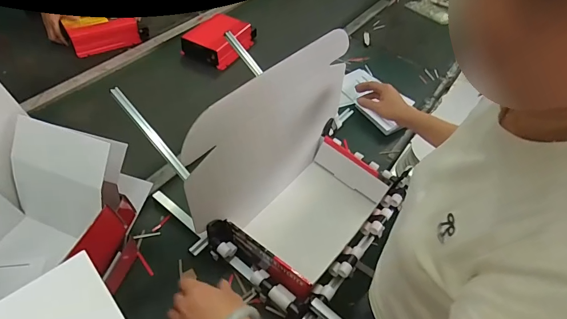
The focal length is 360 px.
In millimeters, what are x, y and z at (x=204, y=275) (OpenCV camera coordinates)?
(-155, 230, 718)

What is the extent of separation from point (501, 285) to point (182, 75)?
3.337ft

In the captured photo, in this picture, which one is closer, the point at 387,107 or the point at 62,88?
the point at 387,107

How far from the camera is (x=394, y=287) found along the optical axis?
497 mm

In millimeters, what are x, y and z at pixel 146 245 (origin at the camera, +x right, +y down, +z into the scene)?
(-274, 172, 728)

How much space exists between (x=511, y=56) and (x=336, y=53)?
19.14 inches

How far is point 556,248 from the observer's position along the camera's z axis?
247mm

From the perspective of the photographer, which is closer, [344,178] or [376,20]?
[344,178]

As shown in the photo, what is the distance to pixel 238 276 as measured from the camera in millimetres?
713

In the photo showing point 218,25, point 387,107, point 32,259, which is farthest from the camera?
point 218,25

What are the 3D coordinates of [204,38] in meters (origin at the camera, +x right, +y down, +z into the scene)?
(-0.237, -0.366, 1.093)

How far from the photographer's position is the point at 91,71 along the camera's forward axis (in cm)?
105.1

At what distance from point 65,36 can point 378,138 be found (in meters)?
0.944

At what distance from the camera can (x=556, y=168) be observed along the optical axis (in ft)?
0.932

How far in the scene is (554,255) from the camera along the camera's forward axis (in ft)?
0.809

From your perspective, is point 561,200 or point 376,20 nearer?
point 561,200

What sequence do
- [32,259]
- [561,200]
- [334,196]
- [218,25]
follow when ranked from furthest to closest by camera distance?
1. [218,25]
2. [334,196]
3. [32,259]
4. [561,200]

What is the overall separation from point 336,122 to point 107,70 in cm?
67.5

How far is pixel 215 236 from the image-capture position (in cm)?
67.5

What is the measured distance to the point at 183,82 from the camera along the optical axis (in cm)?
108.9

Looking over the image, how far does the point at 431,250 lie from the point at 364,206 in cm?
44.6

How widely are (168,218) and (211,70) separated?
528 millimetres

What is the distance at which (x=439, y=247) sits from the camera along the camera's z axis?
365 mm
